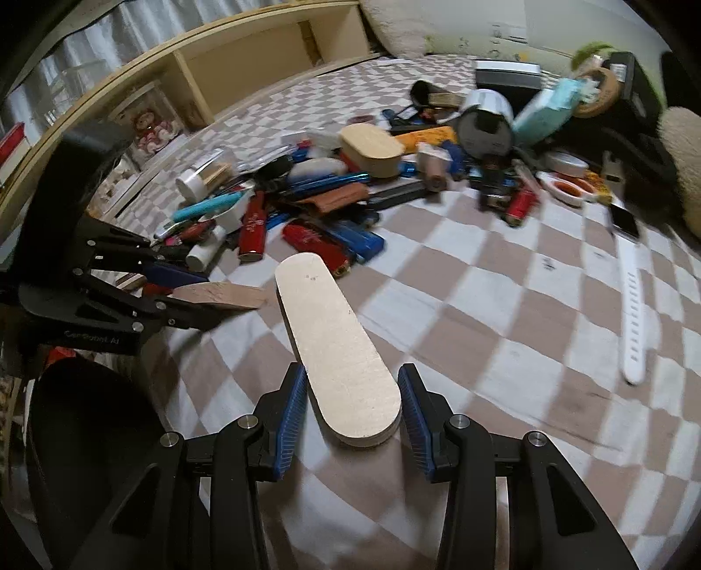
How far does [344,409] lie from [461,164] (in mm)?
239

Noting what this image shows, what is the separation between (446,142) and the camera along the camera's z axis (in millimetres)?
260

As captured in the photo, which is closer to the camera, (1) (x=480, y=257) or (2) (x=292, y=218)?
(1) (x=480, y=257)

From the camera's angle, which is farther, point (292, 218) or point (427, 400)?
point (292, 218)

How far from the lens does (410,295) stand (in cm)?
15.8

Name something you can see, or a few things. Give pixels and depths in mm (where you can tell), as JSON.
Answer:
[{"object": "white watch strap", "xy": [632, 307]}, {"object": "long pale wooden lid", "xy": [332, 346], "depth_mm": 122}, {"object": "wooden shelf", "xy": [262, 57]}]

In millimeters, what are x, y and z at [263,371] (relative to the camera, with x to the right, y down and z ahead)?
(-51, 39, 145)

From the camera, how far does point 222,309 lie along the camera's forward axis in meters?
0.176

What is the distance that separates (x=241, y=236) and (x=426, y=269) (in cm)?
15.4

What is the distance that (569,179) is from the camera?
0.620 ft

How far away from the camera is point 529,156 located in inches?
7.56

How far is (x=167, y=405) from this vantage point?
0.491 ft

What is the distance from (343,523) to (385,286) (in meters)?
0.134

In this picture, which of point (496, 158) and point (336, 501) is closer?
point (336, 501)

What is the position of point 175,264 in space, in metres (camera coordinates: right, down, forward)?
(-0.179, -0.038, 0.228)

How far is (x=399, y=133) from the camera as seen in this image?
30.6 centimetres

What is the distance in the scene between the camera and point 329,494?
0.099 m

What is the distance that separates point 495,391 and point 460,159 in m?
0.219
